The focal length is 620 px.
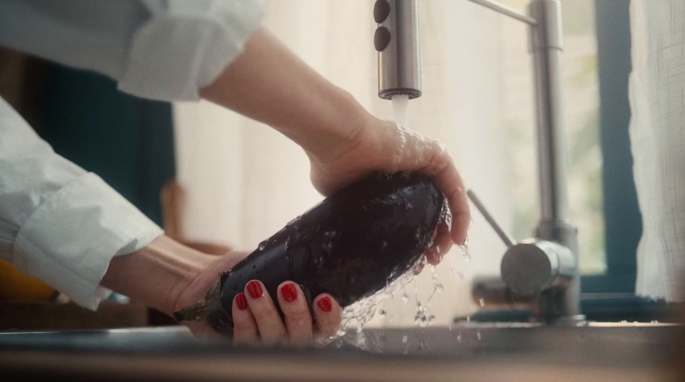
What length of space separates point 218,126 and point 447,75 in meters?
0.65

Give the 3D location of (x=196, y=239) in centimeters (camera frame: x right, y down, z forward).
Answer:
(-32, 11, 135)

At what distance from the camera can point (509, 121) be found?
113 centimetres

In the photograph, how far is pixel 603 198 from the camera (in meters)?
1.06

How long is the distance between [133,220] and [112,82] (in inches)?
50.5

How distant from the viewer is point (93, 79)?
1.84m

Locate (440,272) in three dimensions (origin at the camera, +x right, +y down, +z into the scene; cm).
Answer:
(15, 13, 95)

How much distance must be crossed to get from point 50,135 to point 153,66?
5.59 feet

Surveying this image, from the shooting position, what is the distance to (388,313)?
0.98m

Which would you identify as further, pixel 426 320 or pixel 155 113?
pixel 155 113

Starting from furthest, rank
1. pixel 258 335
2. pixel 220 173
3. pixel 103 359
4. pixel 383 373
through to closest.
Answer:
1. pixel 220 173
2. pixel 258 335
3. pixel 103 359
4. pixel 383 373

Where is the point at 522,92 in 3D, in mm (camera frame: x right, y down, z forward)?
(325, -178, 1118)

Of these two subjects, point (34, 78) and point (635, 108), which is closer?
point (635, 108)

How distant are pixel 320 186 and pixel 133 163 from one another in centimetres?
134

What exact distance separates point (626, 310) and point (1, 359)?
33.5 inches

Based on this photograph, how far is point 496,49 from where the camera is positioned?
1103 millimetres

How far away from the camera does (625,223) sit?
1040 millimetres

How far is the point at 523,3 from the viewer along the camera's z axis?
112 centimetres

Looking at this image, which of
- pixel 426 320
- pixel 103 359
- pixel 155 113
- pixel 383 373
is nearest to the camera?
pixel 383 373

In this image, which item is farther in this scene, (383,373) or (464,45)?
(464,45)

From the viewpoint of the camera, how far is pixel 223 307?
0.54 meters

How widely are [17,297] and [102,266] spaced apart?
22.4 inches

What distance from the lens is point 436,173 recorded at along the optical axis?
58cm
